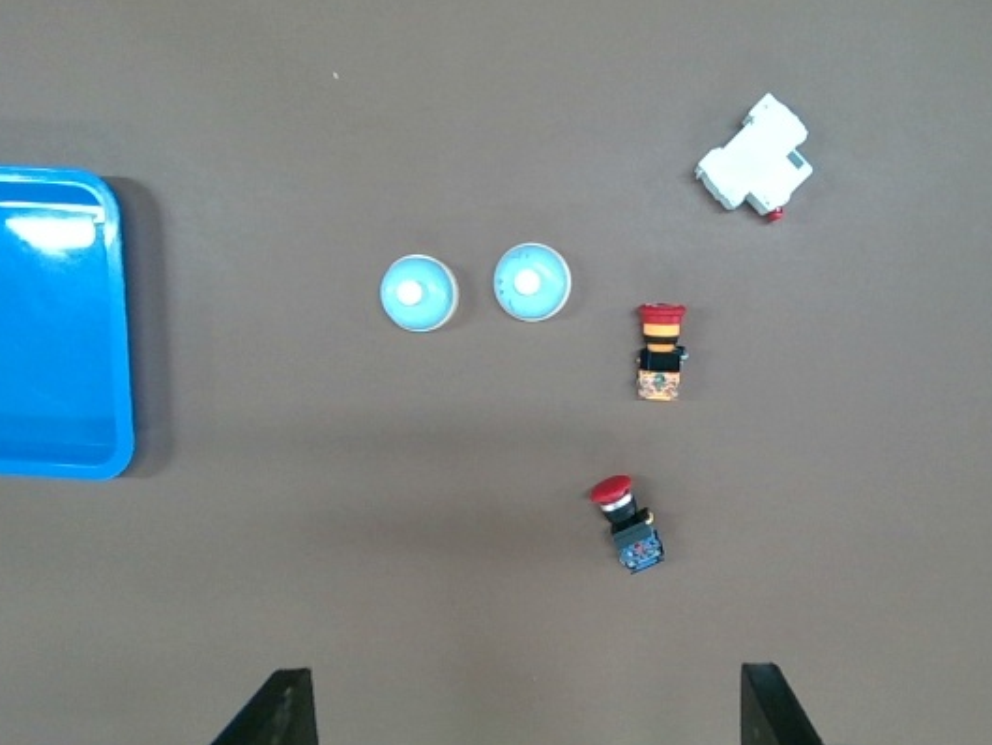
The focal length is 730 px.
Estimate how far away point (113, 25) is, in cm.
59.6
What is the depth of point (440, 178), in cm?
60.1
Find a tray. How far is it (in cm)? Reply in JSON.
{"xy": [53, 407], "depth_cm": 65.3}
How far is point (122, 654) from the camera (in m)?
0.70
